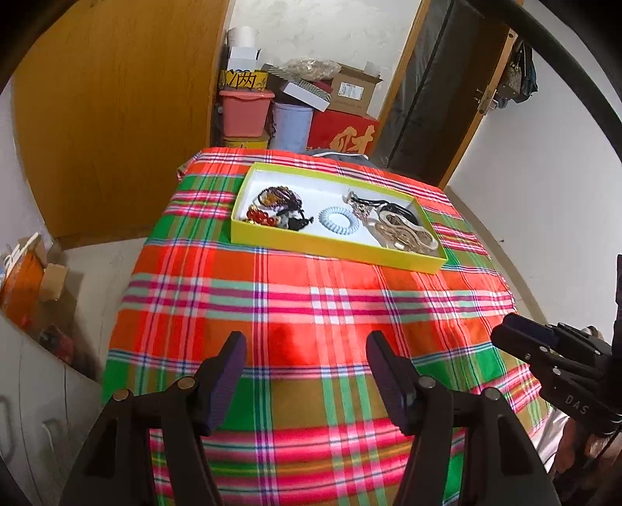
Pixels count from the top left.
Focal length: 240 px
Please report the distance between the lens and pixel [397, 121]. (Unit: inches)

Roughly 59.3 inches

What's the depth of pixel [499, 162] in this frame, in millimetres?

Roughly 1267 millimetres

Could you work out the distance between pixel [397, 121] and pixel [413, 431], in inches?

Roughly 78.7 inches

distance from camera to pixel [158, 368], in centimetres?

Roughly 15.7 centimetres

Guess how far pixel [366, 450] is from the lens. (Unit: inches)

Roughly 6.0 inches

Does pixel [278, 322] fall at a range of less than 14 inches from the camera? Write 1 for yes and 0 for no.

1

